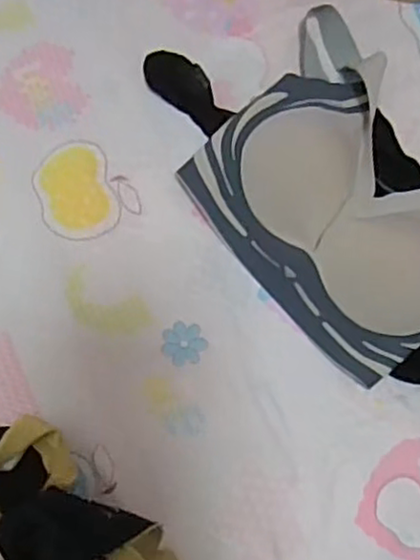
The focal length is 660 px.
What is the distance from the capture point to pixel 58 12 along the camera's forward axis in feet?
2.08

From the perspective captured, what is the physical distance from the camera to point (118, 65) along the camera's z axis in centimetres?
62.5

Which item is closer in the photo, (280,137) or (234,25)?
(280,137)

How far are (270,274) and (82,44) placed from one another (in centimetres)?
28.1

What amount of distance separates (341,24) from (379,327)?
0.949ft

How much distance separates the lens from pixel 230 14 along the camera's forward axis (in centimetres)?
64.9

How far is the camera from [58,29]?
0.63 metres

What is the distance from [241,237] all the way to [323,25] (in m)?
0.23

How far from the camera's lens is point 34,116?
24.04 inches

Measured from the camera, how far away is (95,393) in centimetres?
54.6

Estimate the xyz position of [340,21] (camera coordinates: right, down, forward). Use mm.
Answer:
(120, -239, 644)

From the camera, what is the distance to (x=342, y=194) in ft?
1.85

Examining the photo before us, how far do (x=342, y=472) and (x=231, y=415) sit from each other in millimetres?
104

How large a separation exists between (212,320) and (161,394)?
0.254 feet

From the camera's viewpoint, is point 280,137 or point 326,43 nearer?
point 280,137

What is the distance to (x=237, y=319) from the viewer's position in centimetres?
56.7

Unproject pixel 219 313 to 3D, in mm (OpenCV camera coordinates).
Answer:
(7, 30, 568)

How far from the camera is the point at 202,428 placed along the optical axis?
54.3 cm

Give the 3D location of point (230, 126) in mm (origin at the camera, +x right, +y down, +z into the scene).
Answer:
(17, -135, 601)

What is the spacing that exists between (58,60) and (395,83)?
0.31 m
